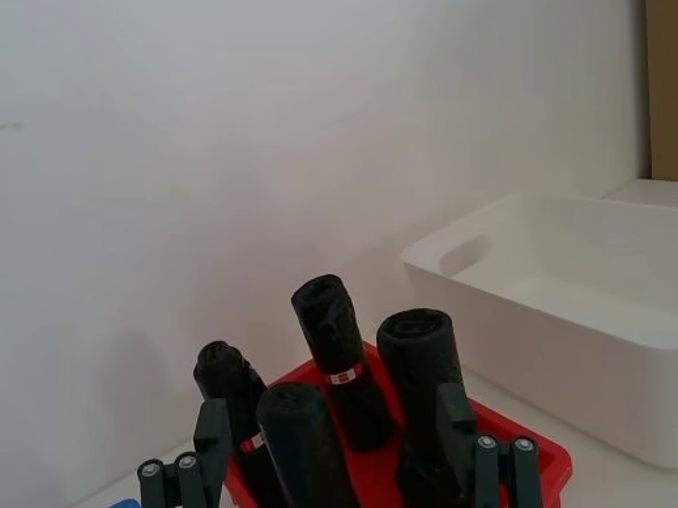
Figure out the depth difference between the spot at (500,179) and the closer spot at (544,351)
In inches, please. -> About 11.7 inches.
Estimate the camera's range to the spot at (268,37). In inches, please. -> Its depth is about 19.7 inches.
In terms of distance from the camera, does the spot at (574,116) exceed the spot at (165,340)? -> yep
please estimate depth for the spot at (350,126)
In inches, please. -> The depth is 22.4 inches.
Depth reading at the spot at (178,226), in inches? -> Its depth is about 19.3 inches.
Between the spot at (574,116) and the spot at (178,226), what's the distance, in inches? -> That's roughly 23.3 inches.
